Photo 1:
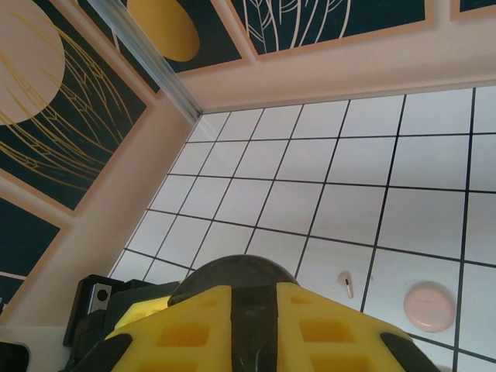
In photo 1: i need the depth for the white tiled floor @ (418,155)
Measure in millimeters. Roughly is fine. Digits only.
467
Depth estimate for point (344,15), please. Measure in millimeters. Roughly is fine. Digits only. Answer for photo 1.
503
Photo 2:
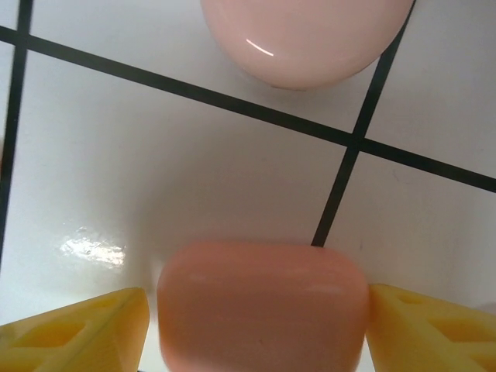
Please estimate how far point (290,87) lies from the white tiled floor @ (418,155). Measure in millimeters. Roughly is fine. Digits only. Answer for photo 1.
326
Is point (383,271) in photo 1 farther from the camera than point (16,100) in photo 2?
yep
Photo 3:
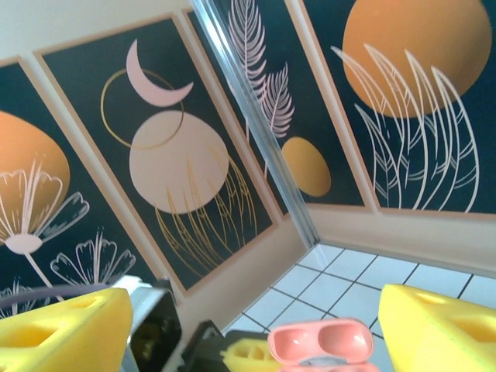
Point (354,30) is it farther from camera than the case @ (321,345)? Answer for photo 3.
yep
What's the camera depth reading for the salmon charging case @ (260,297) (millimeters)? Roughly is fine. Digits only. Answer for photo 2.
81
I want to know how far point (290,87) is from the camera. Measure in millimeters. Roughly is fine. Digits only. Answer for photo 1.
684
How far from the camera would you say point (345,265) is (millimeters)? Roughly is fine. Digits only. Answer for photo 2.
89
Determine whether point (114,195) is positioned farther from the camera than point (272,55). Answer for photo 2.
yep
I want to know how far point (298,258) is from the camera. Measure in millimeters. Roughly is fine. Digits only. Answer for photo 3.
887
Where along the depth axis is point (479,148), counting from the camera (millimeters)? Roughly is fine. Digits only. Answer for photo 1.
429
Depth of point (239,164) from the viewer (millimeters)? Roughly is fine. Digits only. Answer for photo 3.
850
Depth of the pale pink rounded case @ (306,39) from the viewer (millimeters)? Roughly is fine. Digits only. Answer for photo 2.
67
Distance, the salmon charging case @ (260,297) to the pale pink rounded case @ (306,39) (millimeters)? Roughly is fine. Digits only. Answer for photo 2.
64
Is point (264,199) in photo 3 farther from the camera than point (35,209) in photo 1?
yep
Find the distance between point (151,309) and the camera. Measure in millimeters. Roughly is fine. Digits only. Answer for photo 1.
129
